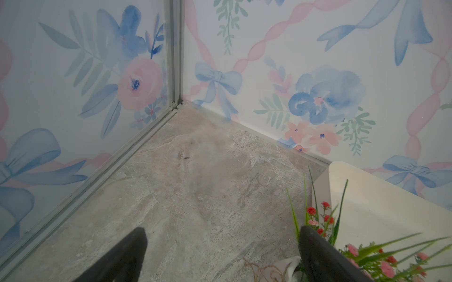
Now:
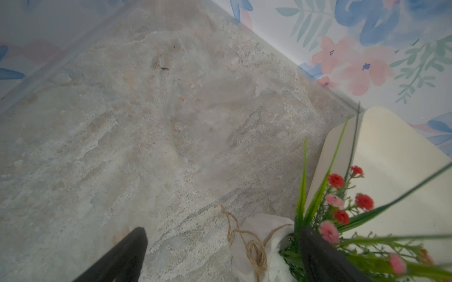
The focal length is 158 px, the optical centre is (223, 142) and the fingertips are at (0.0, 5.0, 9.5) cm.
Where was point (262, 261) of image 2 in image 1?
out of view
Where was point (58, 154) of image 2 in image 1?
[116, 231]
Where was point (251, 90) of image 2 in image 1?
[247, 163]
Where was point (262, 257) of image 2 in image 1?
out of view
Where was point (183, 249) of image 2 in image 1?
out of view
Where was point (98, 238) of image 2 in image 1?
out of view
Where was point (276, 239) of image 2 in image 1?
[291, 268]
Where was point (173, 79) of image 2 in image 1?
[193, 164]
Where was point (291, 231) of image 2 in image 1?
[300, 260]
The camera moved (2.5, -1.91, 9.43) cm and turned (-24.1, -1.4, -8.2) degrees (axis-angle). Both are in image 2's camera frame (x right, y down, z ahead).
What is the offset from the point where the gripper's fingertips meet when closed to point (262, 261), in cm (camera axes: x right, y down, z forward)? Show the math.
Match in image 1: out of view, so can't triangulate
Estimated depth ≈ 13.9 cm
Right of the camera ≈ 3.5 cm
Down from the camera ≈ 9.8 cm
From the fingertips = (right, down, depth) − fingertips = (3.5, 9.8, 13.9) − (0.0, 5.0, 9.5) = (3.5, 4.8, 4.4) cm
Is that point where the fingertips would close? no
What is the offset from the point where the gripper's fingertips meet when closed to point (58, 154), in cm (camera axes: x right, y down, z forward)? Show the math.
Match in image 1: (116, 231)
Lens distortion: small
Corrected for the turn = (116, 231) rotated by (24.1, 1.4, 8.2) degrees = (127, 143)
Disparity in x = 127 − 58 = 69 px
Pixels from centre = 127 − 223 = -96 px
Depth = (focal length × move right − pixels from centre × move ahead) ÷ disparity = (158 × 2.5 − (-96) × 9.43) ÷ 69 = (395 − (-905.28)) ÷ 69 = 1300.28 ÷ 69 = 18.8 cm
Right of the camera ≈ -19.6 cm
Down from the camera ≈ 1.2 cm
From the fingertips = (right, down, depth) − fingertips = (-19.6, 1.2, 18.8) − (0.0, 5.0, 9.5) = (-19.6, -3.8, 9.3) cm
Is that point where the fingertips would close? no
